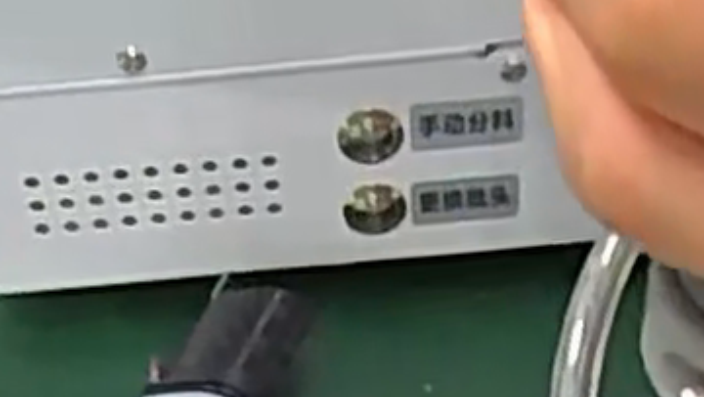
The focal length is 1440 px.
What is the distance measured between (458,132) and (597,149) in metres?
0.243

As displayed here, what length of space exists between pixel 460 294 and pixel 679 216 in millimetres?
270

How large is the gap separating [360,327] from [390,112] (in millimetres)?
62

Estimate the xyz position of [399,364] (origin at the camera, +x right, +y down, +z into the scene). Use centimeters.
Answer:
(1.3, 4.5, 39.5)

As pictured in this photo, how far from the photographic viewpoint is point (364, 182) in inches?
15.46

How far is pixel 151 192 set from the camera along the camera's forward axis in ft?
1.276

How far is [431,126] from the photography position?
1.254ft

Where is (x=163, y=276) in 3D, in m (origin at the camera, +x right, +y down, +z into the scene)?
(-0.054, 0.022, 0.407)

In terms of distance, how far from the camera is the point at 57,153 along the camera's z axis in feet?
1.245

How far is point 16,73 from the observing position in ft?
1.190

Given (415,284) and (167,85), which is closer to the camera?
(167,85)

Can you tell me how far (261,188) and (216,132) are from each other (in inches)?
0.86

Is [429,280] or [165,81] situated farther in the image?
[429,280]

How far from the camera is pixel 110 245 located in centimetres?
39.8

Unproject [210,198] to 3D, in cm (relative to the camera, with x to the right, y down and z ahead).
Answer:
(-3.9, 0.0, 39.1)

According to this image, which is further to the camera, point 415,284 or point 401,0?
point 415,284

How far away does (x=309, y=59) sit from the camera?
1.204ft

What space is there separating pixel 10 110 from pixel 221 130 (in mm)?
55

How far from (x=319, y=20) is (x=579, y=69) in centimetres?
22.4

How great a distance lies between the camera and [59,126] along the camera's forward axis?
37.5cm

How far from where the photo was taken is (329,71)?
0.370 m
